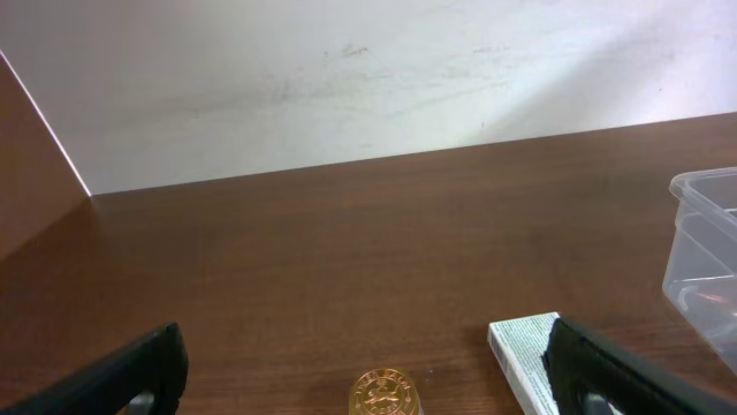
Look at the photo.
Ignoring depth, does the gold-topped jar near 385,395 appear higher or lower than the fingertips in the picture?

Lower.

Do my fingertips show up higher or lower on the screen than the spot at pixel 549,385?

Higher.

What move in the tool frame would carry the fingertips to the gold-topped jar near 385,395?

Right 0.9cm, down 11.0cm and forward 6.8cm.

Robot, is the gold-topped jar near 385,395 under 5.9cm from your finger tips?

No.

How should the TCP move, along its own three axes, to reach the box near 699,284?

Right 22.8cm, down 8.7cm and forward 13.7cm.

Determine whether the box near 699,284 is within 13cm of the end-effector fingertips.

No.

